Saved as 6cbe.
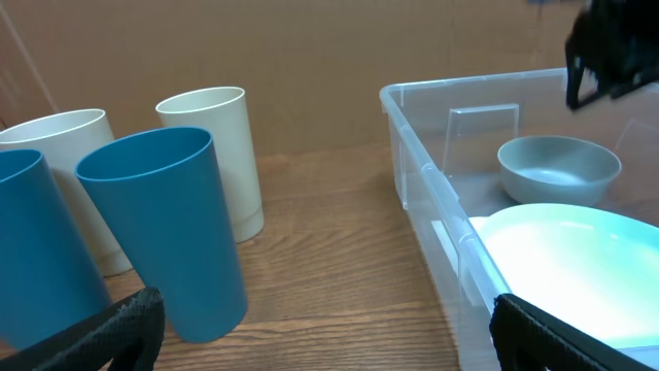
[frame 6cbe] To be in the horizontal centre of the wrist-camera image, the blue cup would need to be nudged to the right.
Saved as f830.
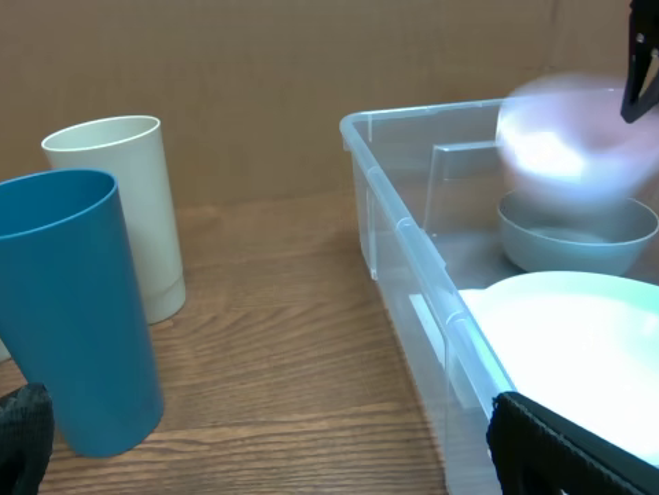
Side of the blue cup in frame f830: left.
